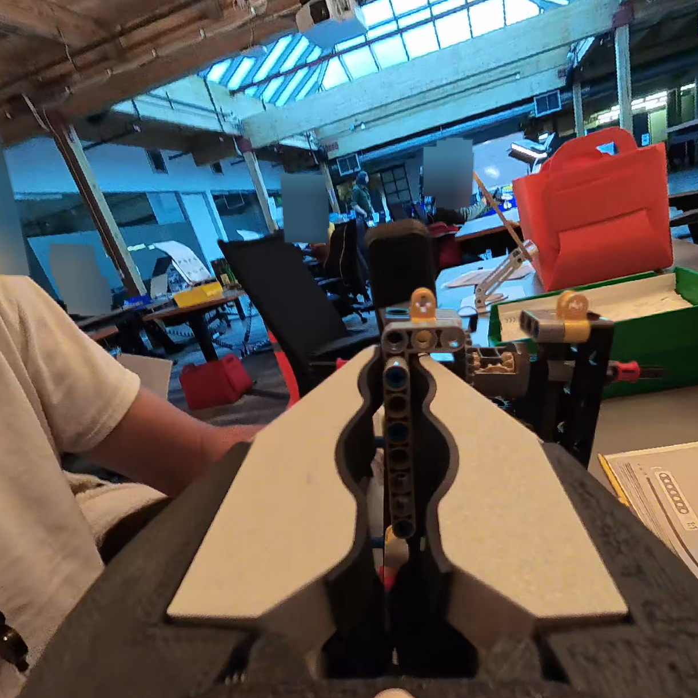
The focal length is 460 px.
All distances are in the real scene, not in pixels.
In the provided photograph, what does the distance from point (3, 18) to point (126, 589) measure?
17.446 feet

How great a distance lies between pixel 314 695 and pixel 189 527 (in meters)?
0.038

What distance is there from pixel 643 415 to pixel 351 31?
5.000 meters

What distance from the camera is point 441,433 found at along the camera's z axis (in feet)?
0.315

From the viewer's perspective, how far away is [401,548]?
0.128 metres

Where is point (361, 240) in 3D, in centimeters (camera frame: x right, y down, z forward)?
(14.2, -88.9, 407.2)

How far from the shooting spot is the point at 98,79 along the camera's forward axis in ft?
16.987

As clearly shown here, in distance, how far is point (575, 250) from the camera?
101.3 cm

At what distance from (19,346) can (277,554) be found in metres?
0.453

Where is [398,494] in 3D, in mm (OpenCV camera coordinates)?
(15, 43, 128)

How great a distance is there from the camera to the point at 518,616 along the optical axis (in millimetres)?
57

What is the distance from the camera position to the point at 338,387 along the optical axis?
0.372 ft

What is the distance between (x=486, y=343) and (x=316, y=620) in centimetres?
88.3

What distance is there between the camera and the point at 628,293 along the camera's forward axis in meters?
0.670

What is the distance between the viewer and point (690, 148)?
4.163m

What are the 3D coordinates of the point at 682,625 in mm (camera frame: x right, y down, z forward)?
(45, 37, 53)

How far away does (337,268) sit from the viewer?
3695 mm
